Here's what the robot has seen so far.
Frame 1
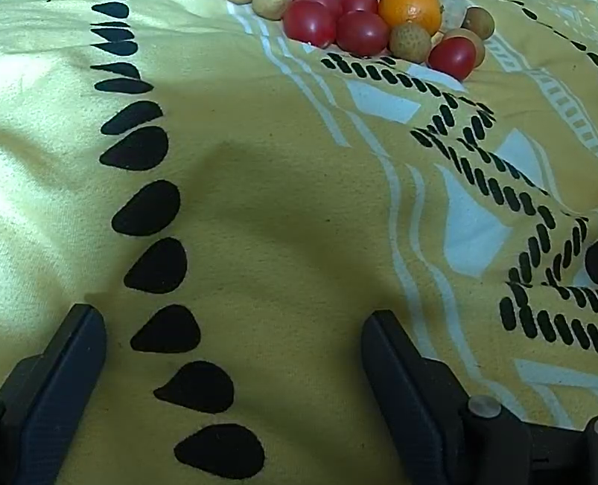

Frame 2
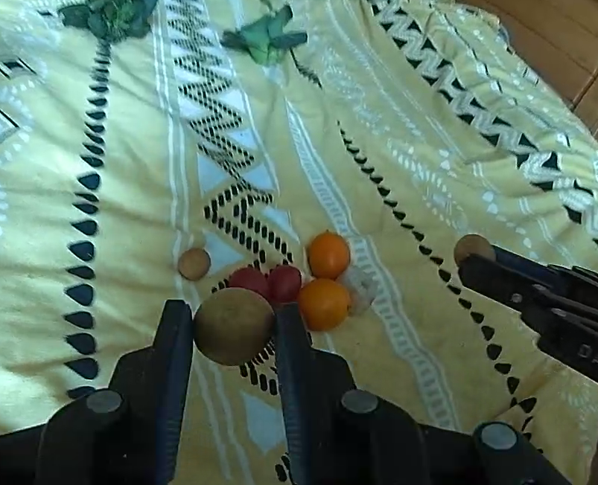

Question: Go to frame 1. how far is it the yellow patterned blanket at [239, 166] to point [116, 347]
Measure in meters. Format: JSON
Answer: {"value_m": 0.059}

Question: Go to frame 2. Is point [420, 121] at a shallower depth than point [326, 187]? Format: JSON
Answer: {"value": false}

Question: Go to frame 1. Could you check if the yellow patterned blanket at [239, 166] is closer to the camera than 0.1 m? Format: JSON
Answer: {"value": false}

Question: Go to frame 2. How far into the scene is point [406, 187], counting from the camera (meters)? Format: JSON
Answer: {"value_m": 0.533}

